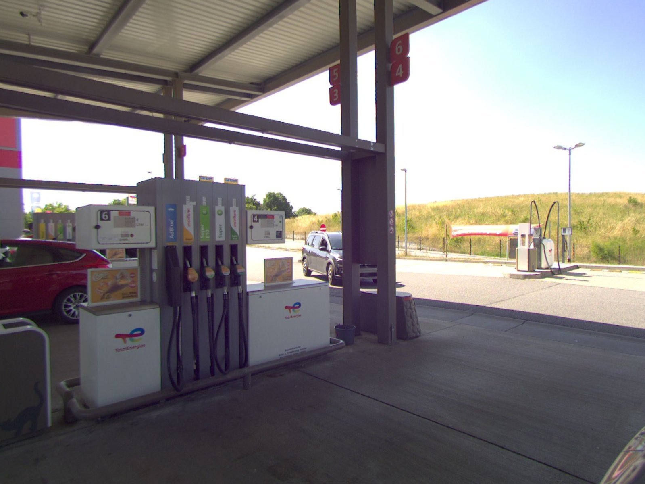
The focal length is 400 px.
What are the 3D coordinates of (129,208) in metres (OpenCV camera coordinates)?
(-1.65, -0.27, 3.45)

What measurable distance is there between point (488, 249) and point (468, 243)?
19.2 ft

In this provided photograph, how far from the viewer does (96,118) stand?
12.3 feet

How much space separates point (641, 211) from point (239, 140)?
152ft

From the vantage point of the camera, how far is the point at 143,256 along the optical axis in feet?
12.3

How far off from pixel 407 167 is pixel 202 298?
16729mm

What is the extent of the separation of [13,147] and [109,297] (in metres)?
27.1

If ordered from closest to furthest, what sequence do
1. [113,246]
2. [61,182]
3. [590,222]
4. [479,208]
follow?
[113,246] → [61,182] → [590,222] → [479,208]

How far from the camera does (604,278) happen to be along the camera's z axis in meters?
12.8

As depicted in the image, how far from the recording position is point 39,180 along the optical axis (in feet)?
28.3

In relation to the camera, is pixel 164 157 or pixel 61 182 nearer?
pixel 61 182

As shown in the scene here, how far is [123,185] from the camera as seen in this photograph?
9792 mm

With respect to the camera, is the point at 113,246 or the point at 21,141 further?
the point at 21,141

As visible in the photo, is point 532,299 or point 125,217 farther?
point 532,299

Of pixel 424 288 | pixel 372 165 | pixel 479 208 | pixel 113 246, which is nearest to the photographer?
pixel 113 246

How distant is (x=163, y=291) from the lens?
11.9 ft

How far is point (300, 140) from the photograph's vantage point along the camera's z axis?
517 cm

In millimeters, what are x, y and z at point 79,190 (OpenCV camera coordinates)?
(-5909, -1201, 9779)

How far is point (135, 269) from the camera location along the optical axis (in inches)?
148

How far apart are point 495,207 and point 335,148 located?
49.1 metres

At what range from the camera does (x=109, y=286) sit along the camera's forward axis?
360cm

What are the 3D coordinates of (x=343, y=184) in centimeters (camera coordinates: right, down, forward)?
(33, -85, 615)

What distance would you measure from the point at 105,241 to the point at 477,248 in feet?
130
